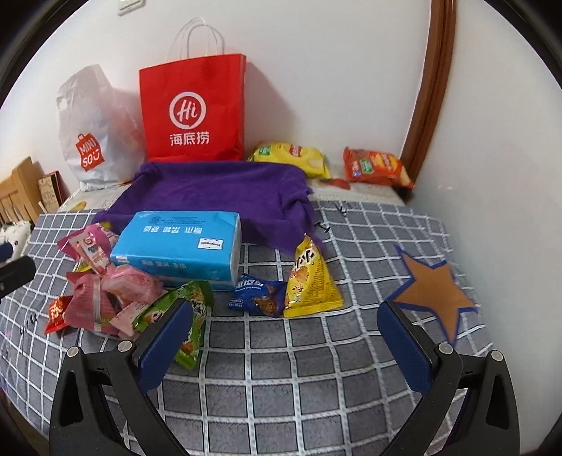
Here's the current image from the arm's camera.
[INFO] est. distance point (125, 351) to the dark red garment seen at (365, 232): Not in this picture
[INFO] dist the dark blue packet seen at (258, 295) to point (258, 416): 12.9 centimeters
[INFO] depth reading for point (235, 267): 23.9 centimeters
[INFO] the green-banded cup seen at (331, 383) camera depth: No green-banded cup visible
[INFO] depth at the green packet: 18.4 centimeters
